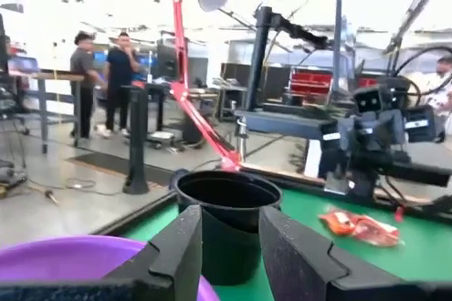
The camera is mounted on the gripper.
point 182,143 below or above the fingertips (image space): above
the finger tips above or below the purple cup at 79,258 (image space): above
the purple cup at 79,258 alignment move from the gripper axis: 9.8 centimetres left / 7.4 centimetres down
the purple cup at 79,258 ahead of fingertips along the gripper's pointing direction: 7.4 centimetres
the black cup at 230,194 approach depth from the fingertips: 32.7 centimetres
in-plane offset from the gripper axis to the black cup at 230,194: 2.8 centimetres right / 14.4 centimetres down
